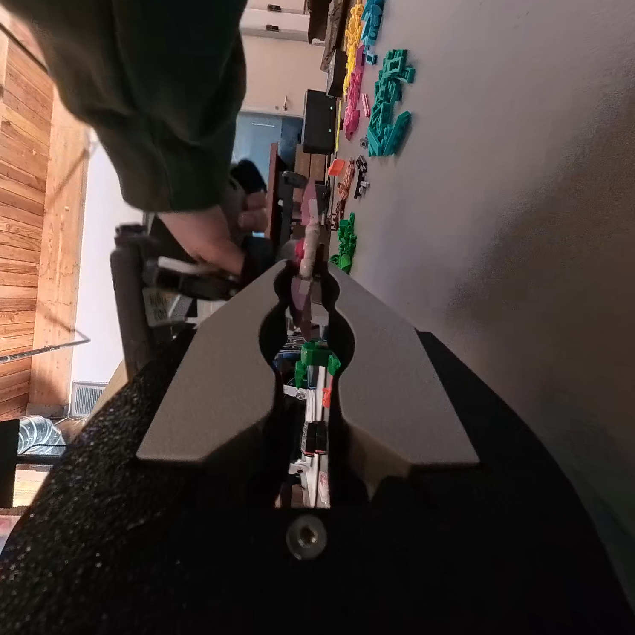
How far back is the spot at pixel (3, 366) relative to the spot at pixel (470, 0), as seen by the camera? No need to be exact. 311 centimetres.
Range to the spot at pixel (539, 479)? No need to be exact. 6 centimetres.
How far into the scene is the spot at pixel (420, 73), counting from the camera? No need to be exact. Somewhere near 20 centimetres.
